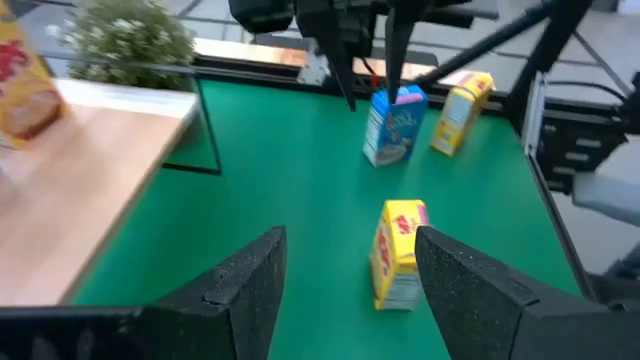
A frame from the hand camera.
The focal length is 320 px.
Q1. Could you estimate how much farther point (207, 53) is from the camera than point (504, 213)?
A1. Depth difference is 9.9 inches.

Q2. In this image, is the black shelf legs at (211, 171) over 40 inches away from the camera? Return a boolean.
A2. false

Q3. What distance is there between point (44, 222) and the black shelf legs at (211, 171)?
A3. My estimate is 10.0 inches.

Q4. Depth estimate for point (58, 297), please.
A4. It's about 9.1 inches away.

Q5. Measure the straight-line distance from point (24, 178) to point (58, 297).
A5. The distance is about 5.6 inches.

Q6. Need to know if point (44, 222) is further from the camera than point (214, 67). Return a boolean.
A6. false

Q7. If I'm looking through this camera, how far away is point (24, 178)?
A7. That's 11.8 inches.

